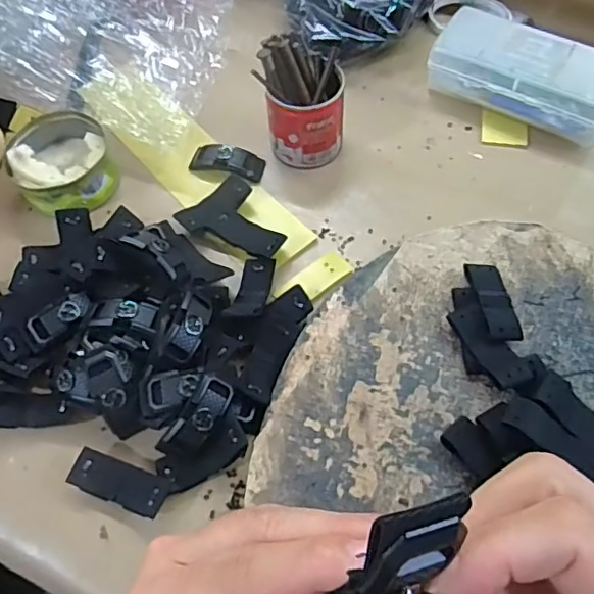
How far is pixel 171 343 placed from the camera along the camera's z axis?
0.389 meters

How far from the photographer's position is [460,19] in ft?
1.740

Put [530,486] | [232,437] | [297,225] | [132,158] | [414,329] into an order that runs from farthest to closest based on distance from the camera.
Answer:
[132,158], [297,225], [414,329], [232,437], [530,486]

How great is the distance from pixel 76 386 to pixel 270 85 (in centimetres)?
27.9

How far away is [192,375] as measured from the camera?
1.261 feet

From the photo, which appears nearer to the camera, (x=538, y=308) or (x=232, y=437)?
(x=232, y=437)

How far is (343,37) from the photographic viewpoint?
54.8cm

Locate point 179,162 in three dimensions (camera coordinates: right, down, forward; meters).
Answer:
(-0.107, -0.122, 0.525)

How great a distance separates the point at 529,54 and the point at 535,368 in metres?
0.290

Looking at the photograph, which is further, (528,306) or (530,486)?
(528,306)

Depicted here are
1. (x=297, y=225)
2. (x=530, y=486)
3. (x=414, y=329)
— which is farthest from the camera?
(x=297, y=225)

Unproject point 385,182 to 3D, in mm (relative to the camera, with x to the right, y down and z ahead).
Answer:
(77, -101, 505)

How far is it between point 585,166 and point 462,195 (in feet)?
0.388

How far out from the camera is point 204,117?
0.548 m

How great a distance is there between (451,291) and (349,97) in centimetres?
23.9

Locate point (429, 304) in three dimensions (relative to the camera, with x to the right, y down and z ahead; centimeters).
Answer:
(9.8, 0.6, 42.7)

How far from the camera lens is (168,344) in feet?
1.273

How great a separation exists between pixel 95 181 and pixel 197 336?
183 millimetres

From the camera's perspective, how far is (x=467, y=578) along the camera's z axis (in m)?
0.152

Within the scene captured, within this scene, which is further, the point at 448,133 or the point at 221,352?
the point at 448,133

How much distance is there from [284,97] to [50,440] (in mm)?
323

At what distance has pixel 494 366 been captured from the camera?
38.2cm

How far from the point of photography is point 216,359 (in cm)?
40.3
